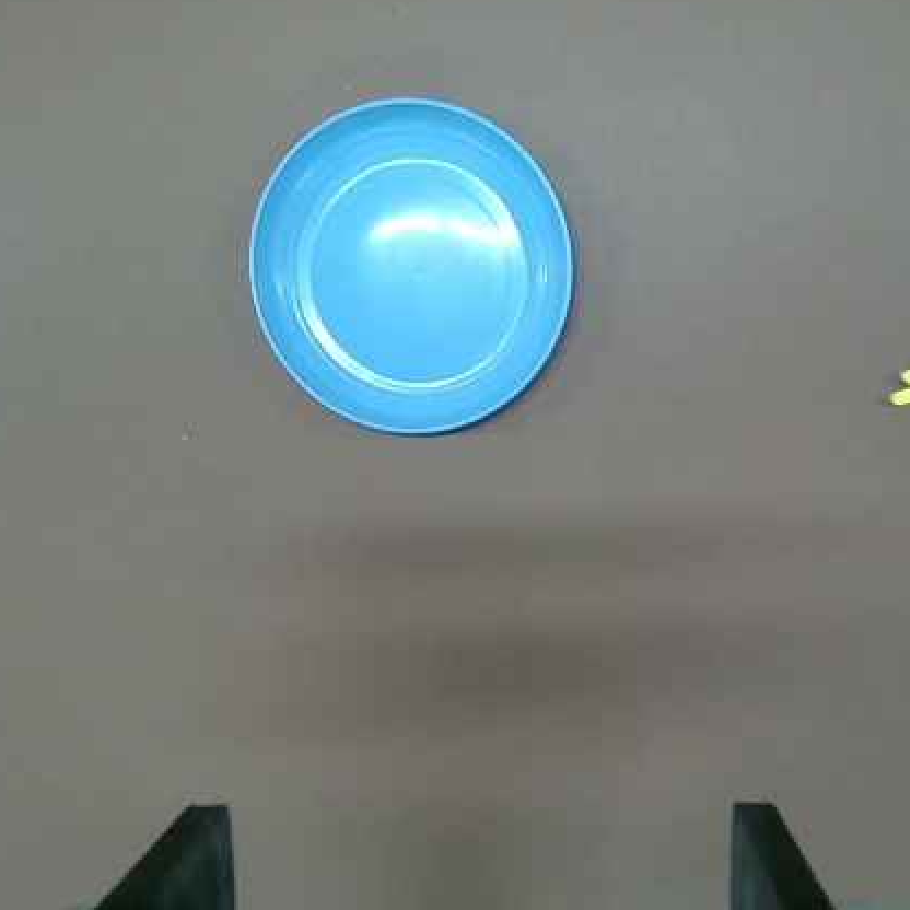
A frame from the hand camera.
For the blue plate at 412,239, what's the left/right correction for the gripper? left 6.9 cm
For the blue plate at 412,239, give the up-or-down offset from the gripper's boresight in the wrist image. up 19.3 cm
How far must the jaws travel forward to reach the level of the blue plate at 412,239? 38.2 cm
